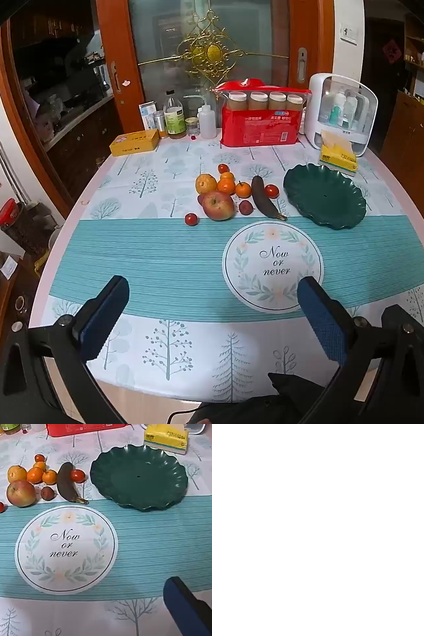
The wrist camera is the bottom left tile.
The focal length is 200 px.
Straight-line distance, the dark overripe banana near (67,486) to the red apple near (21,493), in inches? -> Approximately 4.3 inches
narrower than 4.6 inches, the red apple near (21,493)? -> Yes
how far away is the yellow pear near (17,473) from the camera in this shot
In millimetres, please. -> Approximately 499 millimetres
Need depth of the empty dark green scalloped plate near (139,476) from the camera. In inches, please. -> Approximately 19.1 inches
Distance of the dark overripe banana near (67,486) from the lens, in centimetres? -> Approximately 46.6 centimetres
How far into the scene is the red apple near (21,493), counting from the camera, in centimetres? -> Approximately 43.6 centimetres
